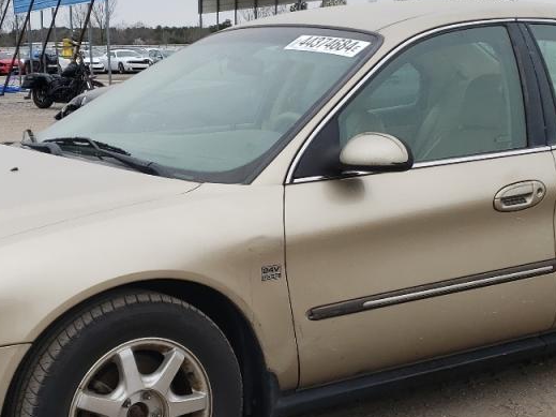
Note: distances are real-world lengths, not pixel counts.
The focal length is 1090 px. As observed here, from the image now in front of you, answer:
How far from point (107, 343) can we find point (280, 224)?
0.66 m

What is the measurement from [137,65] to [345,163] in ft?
149

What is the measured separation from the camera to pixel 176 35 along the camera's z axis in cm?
7474

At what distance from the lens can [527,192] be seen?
12.5 ft

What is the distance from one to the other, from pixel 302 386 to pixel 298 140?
0.77 meters

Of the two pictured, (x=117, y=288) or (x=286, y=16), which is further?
(x=286, y=16)

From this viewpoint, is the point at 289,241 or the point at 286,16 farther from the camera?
the point at 286,16

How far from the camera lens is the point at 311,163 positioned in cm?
341

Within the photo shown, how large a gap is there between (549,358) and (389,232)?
1549 mm

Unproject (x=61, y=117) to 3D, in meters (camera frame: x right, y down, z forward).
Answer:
(-0.90, -0.37, 4.54)

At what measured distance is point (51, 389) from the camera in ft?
9.37

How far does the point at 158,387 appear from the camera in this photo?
3051 millimetres

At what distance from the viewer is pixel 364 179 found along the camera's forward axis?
347 centimetres

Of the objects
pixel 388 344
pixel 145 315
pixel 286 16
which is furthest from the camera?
pixel 286 16

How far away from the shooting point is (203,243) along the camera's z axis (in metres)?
3.13

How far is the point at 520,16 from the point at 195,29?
73462 mm

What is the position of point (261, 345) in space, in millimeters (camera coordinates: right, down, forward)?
(-49, 415, 3283)

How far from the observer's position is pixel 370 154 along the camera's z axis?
331cm

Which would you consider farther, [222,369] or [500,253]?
[500,253]

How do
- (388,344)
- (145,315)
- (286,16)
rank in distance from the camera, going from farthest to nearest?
(286,16), (388,344), (145,315)

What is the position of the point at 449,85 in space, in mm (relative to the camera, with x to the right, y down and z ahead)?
(594, -425, 3837)

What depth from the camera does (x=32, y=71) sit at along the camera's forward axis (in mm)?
27977

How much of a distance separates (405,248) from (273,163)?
52 centimetres
